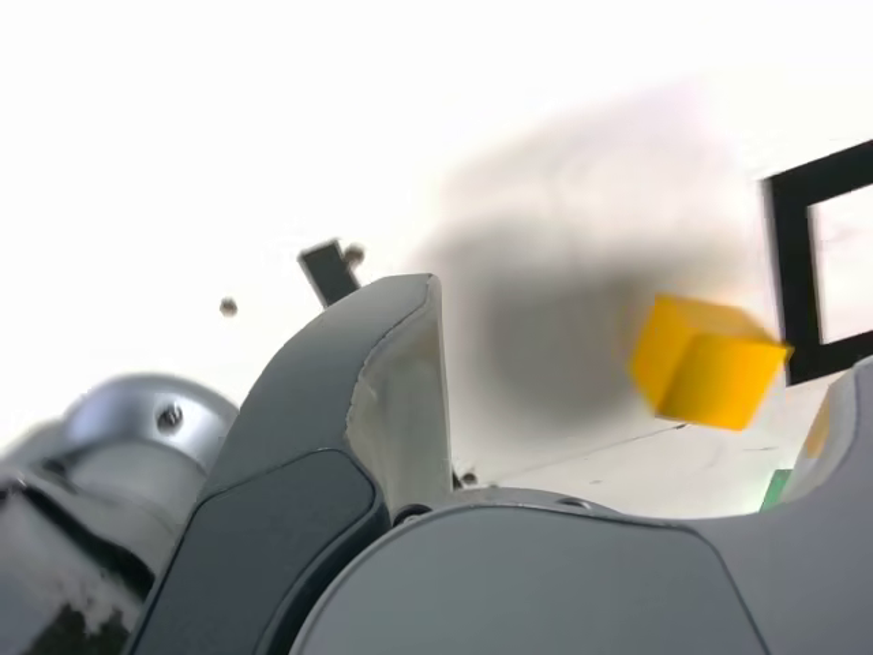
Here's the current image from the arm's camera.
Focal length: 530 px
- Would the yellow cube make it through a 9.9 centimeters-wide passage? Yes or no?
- yes
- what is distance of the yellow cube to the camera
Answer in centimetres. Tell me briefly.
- From where the picture was taken, the yellow cube is about 20.6 centimeters away.
